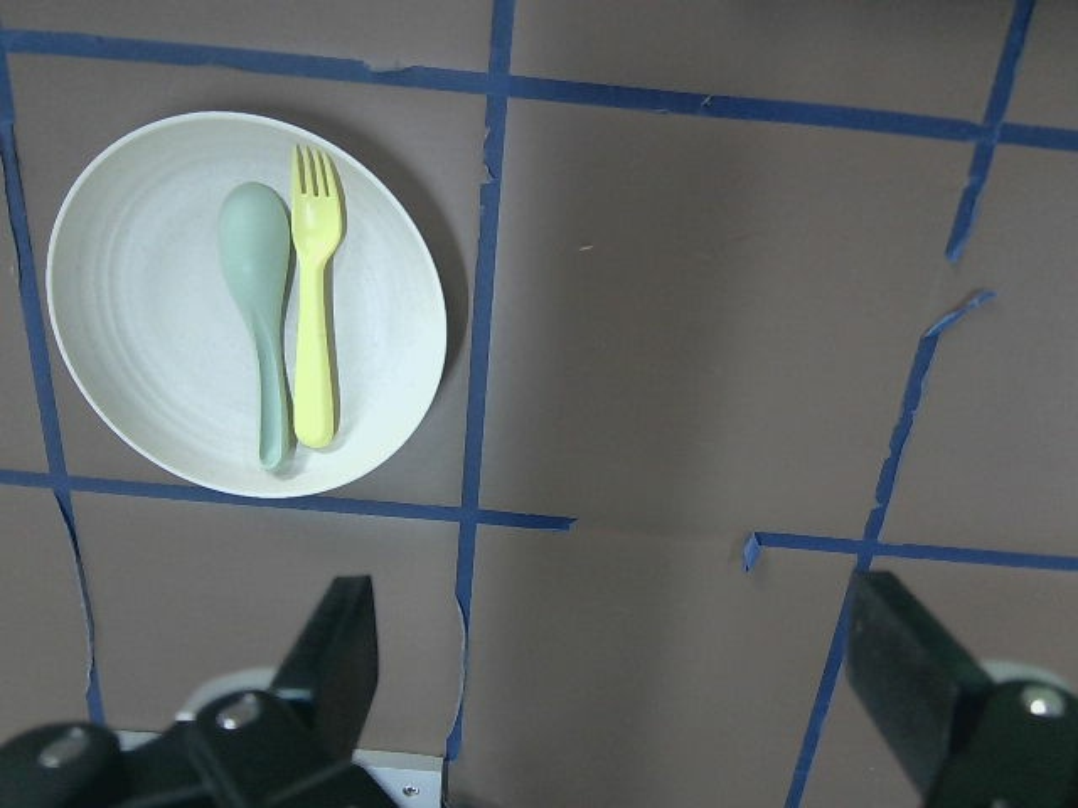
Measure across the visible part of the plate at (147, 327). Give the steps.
Physical span ≈ 19.7 cm
Edge pixels: (97, 156), (393, 451)
Span in the image = √((393 − 97)² + (451 − 156)²) = 418 px
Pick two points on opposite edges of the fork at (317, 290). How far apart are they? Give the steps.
Physical span ≈ 15.4 cm
Edge pixels: (317, 148), (317, 446)
Span in the image = 446 − 148 = 298 px
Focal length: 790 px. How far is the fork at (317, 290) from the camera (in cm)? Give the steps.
Distance from the camera = focal length × physical span ÷ span in the image = 790 × 15.4 ÷ 298 = 40.8 cm
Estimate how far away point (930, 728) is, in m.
0.112
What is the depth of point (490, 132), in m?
0.382
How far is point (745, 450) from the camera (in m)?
0.443
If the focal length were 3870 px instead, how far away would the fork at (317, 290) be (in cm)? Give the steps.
Distance from the camera = focal length × physical span ÷ span in the image = 3870 × 15.4 ÷ 298 = 200.0 cm
